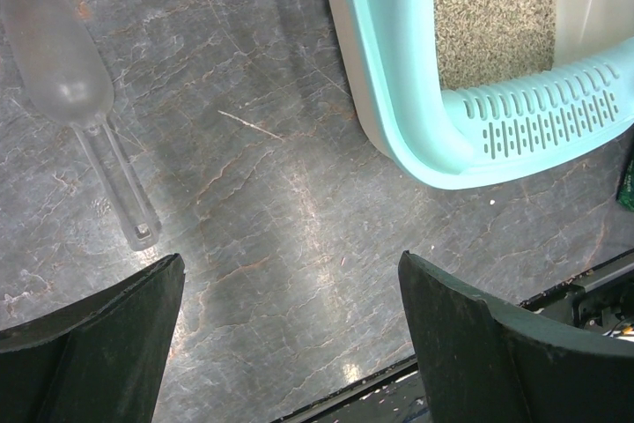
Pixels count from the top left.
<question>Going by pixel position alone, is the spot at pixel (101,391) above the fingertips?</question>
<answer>no</answer>
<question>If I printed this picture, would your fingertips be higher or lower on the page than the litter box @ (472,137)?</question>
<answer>lower</answer>
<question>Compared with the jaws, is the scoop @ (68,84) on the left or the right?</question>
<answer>left</answer>
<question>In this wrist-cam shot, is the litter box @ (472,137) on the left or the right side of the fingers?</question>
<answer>right</answer>
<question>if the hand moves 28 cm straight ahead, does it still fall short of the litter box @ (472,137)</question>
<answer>no</answer>
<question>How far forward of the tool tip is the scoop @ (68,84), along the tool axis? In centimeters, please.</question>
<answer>17 cm</answer>
